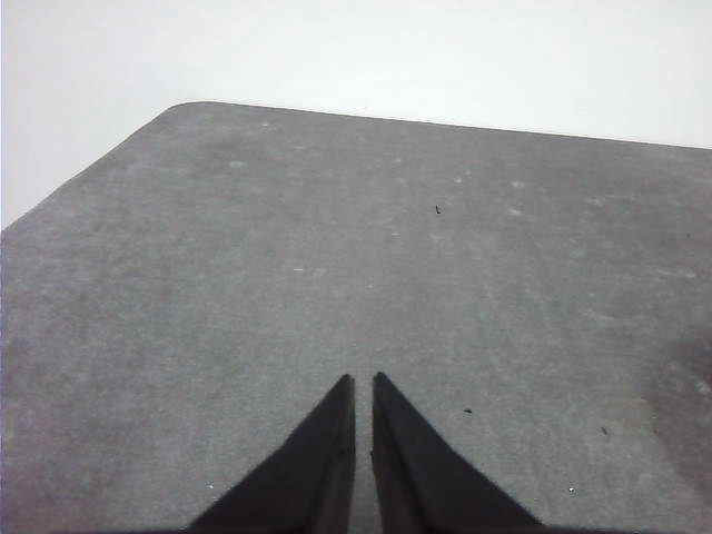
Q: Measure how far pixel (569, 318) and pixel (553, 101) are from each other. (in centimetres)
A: 44.7 centimetres.
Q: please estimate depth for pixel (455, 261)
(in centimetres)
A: 40.6 centimetres.
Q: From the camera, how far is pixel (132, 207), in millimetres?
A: 439 millimetres.
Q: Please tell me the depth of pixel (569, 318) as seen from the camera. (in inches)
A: 13.9 inches.
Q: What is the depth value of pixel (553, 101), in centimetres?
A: 69.6 centimetres.
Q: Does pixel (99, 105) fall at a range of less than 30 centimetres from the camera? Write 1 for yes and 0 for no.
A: 0
